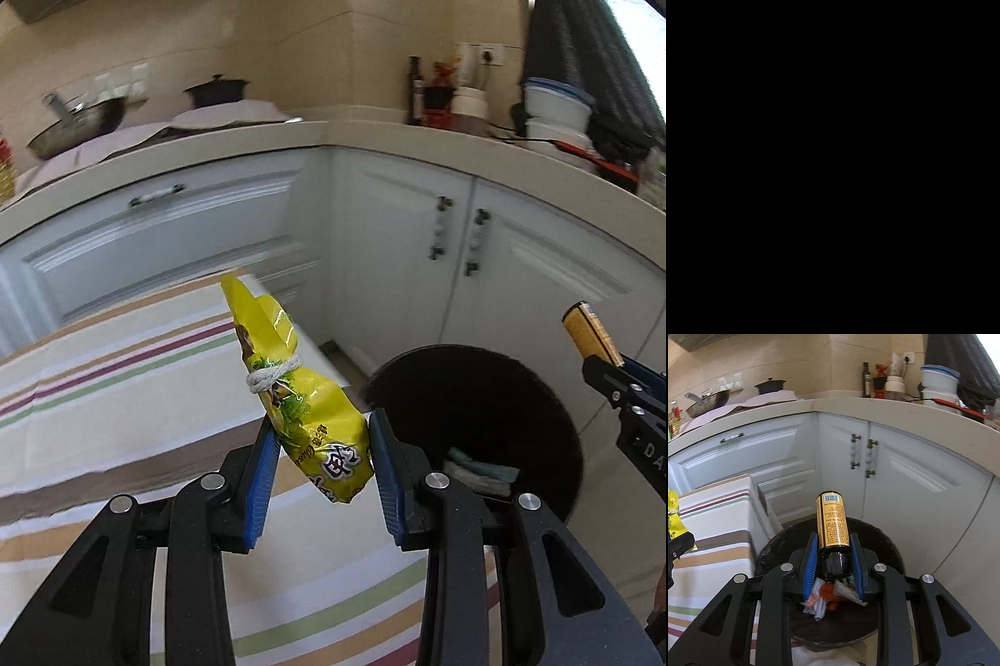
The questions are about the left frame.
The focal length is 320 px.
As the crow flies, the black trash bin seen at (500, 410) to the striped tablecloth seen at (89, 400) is 48 cm.
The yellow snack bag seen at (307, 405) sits 10 cm from the camera.
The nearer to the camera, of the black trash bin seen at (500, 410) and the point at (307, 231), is the black trash bin seen at (500, 410).
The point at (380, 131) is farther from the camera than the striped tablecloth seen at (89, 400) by 29 cm.
